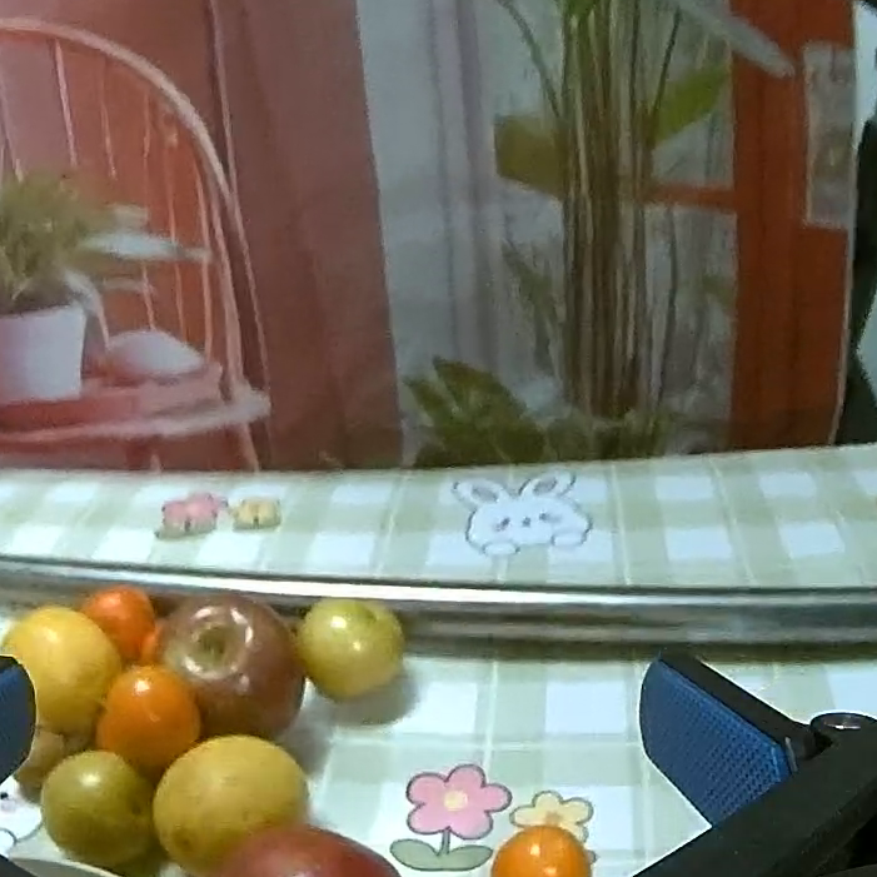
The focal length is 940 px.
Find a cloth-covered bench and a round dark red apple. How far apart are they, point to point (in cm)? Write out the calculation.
Cloth-covered bench: pixel (818, 684), depth ≈ 37.1 cm
Round dark red apple: pixel (238, 664), depth ≈ 36.7 cm
Difference across the image ≈ 25.7 cm
Depth difference = 37.1 - 36.7 = 0.4 cm
Total distance = sqrt(difference across the image^2 + depth difference^2) = sqrt(25.7^2 + 0.4^2) = 25.7 cm
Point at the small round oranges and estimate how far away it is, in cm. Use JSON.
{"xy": [541, 871], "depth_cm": 28.1}
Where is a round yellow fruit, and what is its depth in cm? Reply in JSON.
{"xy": [63, 667], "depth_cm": 38.8}
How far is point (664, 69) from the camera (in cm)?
62.9
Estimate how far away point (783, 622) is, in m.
0.385
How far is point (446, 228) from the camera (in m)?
0.712
